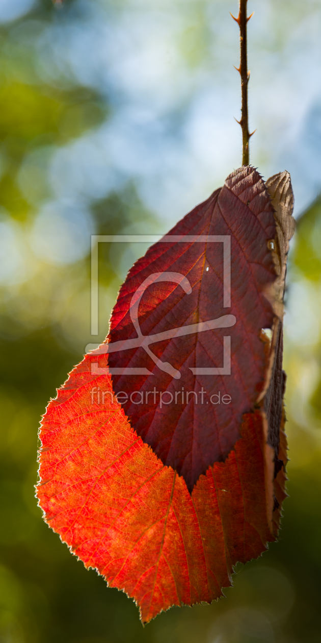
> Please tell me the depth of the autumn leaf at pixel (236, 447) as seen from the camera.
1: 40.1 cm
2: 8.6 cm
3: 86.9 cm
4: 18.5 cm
2
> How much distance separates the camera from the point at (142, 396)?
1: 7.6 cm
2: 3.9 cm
1
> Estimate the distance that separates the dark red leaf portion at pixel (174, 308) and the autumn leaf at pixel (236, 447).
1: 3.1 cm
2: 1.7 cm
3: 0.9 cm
1
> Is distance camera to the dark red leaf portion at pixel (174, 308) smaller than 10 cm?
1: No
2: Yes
2
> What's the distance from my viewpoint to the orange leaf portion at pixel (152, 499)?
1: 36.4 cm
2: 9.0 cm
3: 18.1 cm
2
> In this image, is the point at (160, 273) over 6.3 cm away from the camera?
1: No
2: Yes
2
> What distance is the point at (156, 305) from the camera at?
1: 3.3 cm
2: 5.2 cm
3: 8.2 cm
3
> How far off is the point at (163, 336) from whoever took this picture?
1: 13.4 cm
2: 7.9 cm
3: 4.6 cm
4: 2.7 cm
2
